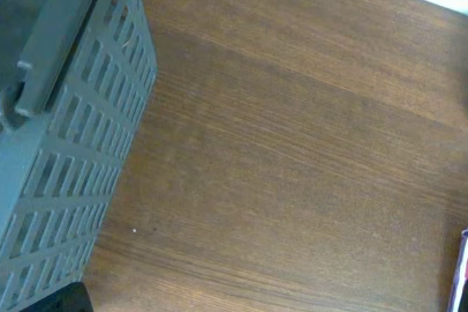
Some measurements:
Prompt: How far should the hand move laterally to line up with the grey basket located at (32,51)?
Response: Approximately 112 mm to the left.

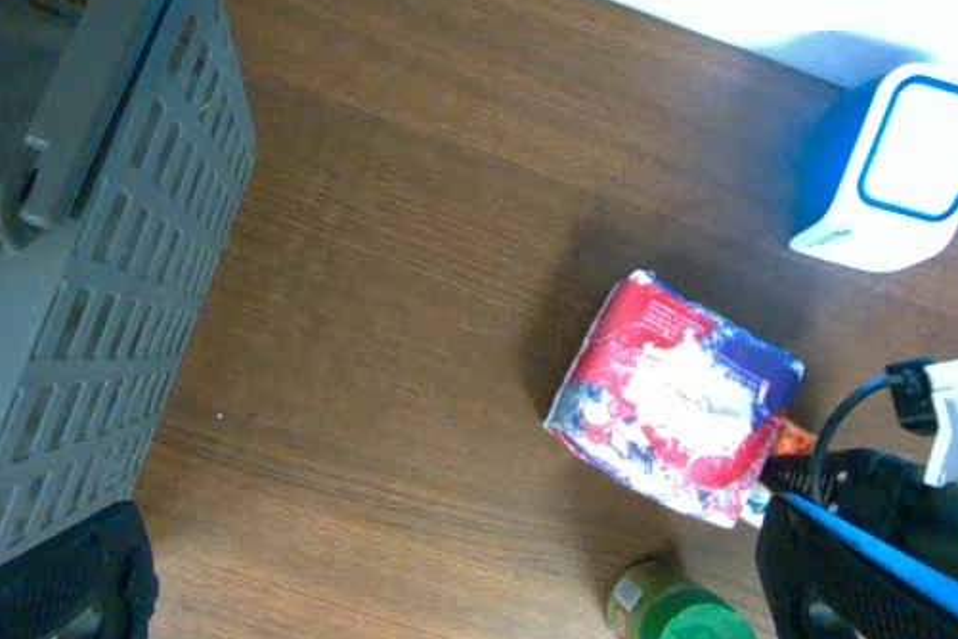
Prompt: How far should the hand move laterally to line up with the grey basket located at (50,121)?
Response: Approximately 111 mm to the left.

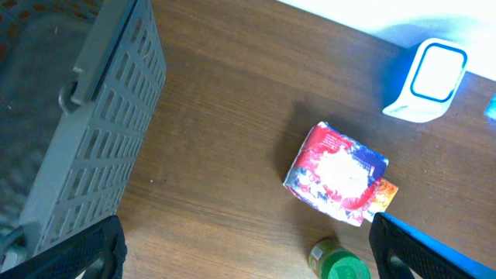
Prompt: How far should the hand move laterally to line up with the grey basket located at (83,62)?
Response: Approximately 111 mm to the left.

